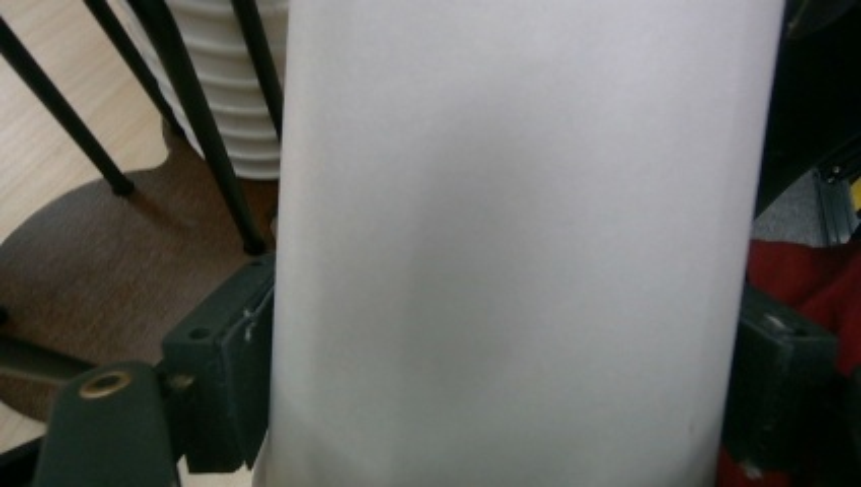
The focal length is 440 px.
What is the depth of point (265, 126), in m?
0.171
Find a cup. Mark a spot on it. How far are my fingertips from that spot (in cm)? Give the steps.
Where the fingertips would meet: pixel (470, 268), depth ≈ 11.2 cm
Cup: pixel (508, 244), depth ≈ 5.3 cm
Ahead = object depth - fingertip depth = 5.3 - 11.2 = -5.9 cm
Right of the fingertips ≈ -0.1 cm
Down from the fingertips ≈ -0.6 cm
Straight-line distance = √(ahead² + right² + down²) = √((-5.9)² + (-0.1)² + (-0.6)²) = 5.9 cm
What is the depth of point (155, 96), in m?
0.184
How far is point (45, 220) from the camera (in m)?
0.177
